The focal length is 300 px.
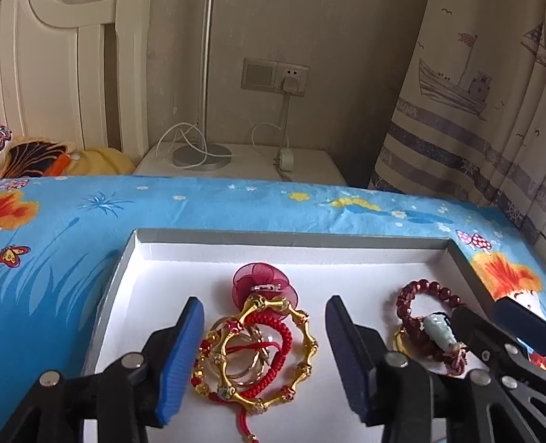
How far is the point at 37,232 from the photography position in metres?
0.222

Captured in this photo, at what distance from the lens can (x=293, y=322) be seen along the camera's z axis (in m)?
0.197

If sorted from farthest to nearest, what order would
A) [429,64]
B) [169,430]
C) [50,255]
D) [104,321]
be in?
[429,64], [50,255], [104,321], [169,430]

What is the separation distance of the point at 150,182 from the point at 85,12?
2.098 ft

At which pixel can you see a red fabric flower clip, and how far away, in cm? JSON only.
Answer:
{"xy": [261, 285], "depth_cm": 19.3}

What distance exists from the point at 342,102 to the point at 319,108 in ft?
0.240

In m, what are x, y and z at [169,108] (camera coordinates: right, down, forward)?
(-0.287, -0.320, 0.754)

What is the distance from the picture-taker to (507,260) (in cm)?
29.7

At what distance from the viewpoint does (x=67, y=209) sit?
0.831ft

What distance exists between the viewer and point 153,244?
8.58 inches

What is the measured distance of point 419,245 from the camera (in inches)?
10.09

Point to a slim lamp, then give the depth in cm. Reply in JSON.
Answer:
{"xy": [206, 74], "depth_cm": 64.1}

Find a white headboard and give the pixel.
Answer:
[27, 55]

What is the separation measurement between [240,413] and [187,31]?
2.660 ft

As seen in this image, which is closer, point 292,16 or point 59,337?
point 59,337

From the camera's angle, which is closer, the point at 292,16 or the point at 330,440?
the point at 330,440

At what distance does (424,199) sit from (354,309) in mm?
254

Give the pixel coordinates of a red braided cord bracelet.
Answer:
(271,338)

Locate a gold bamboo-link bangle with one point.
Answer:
[305,338]

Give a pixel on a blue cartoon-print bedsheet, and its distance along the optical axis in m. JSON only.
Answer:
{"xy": [41, 223], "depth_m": 0.232}

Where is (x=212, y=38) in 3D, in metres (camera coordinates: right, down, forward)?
(-0.154, -0.485, 0.659)

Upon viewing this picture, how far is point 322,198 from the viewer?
0.333m

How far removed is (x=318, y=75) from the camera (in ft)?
2.441
